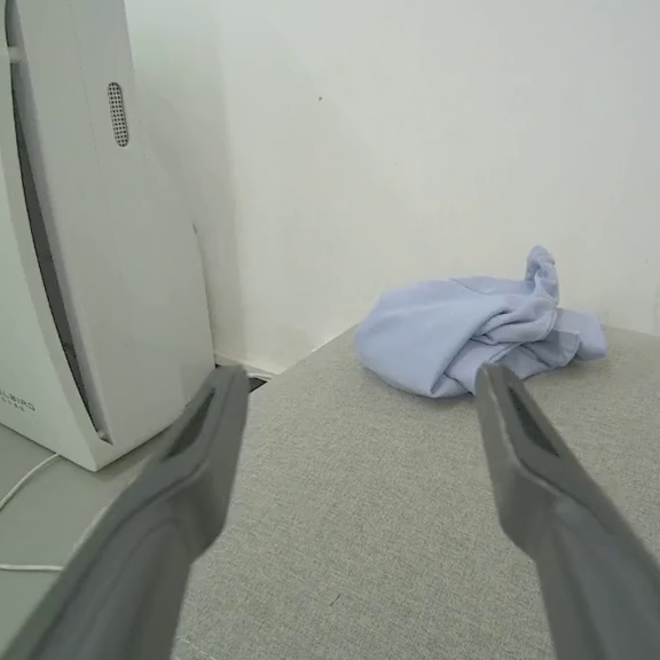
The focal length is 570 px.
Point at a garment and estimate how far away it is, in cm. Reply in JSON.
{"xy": [444, 327], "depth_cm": 43.0}
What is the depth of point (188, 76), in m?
0.994
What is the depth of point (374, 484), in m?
0.355
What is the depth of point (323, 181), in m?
0.922
